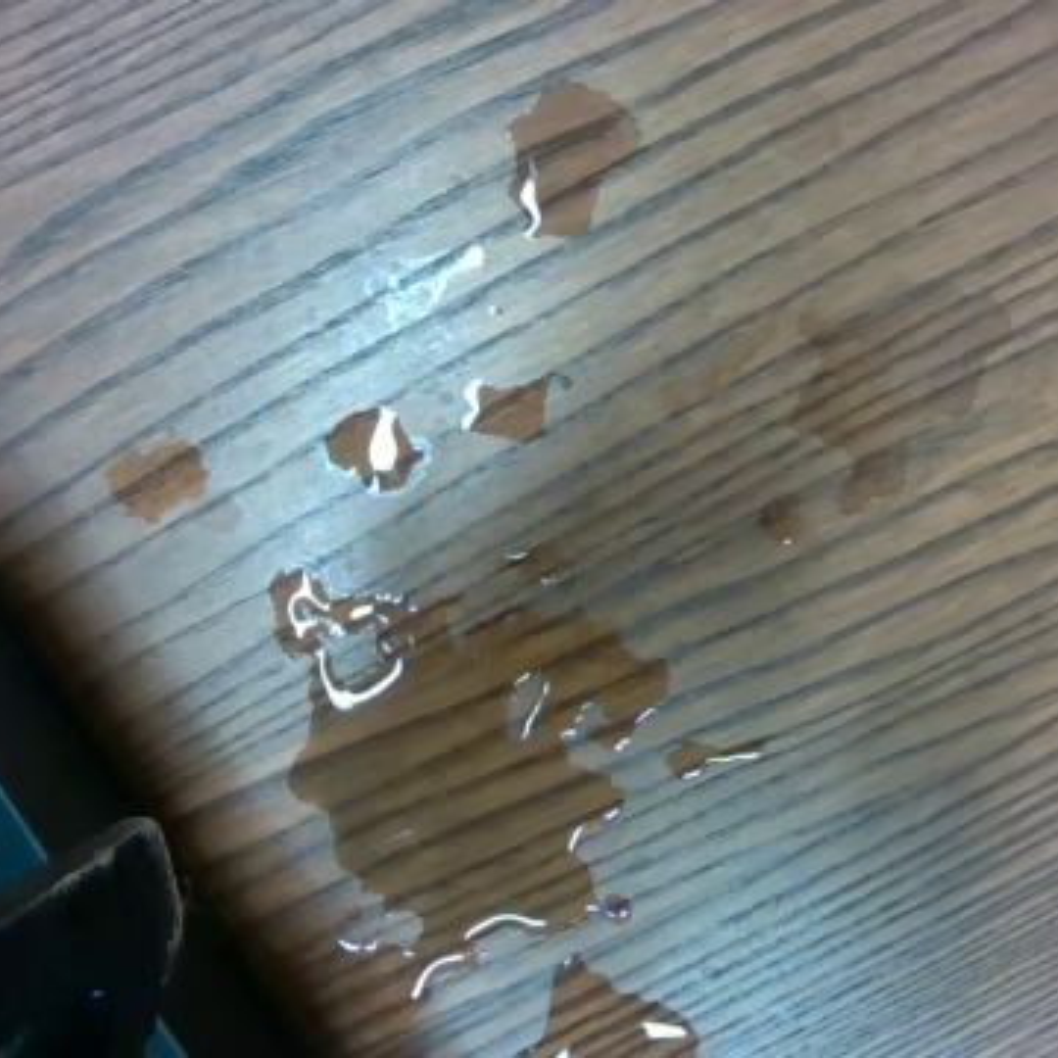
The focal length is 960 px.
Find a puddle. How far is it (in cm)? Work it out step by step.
Position in the image: (580, 133)
Edges: (527, 215), (599, 94)
Size in the image = √((599 - 527)² + (215 - 94)²) = 141 px
True size ≈ 2.8 cm
Distance = focal length · true size / size in the image = 960 · 2.8 / 141 = 19.1 cm
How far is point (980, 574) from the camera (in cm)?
20.8
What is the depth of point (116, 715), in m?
0.196
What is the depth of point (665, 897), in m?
0.213
